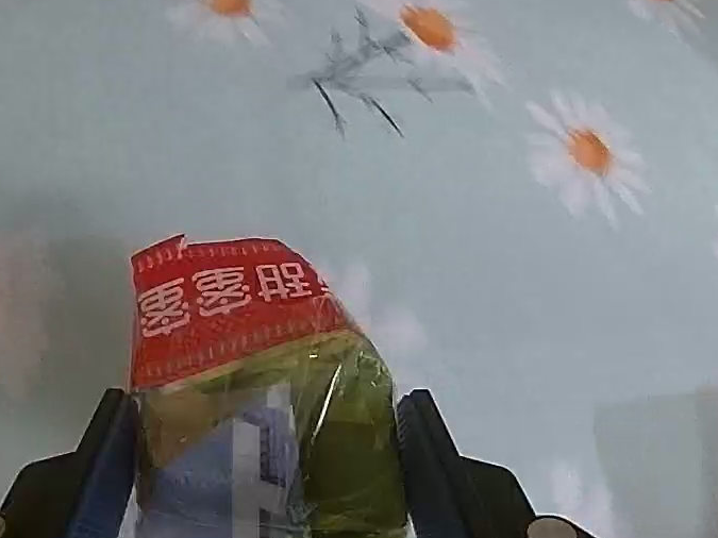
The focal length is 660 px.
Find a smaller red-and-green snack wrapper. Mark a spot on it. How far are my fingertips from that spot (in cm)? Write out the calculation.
Where the fingertips would meet: at (271, 415), depth ≈ 13.1 cm
Smaller red-and-green snack wrapper: at (260, 427), depth ≈ 10.8 cm
Forward = object depth − fingertip depth = 10.8 − 13.1 = -2.3 cm
Right of the fingertips ≈ -0.2 cm
Down from the fingertips ≈ -0.4 cm
Total distance = √(forward² + right² + down²) = √((-2.3)² + (-0.2)² + (-0.4)²) = 2.3 cm
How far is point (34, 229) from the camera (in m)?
0.180
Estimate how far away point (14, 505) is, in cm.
8.4
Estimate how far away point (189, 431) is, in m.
0.110
